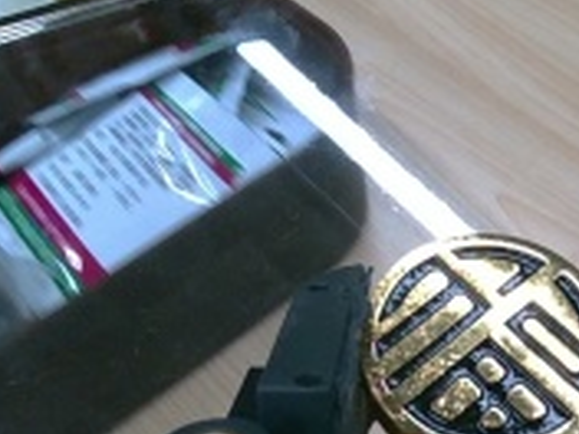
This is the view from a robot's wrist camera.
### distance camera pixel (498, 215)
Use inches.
The camera is 10.4 inches from pixel (498, 215).

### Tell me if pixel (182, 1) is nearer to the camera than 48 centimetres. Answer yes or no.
yes

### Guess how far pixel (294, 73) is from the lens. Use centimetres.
Roughly 25.6 centimetres from the viewpoint.

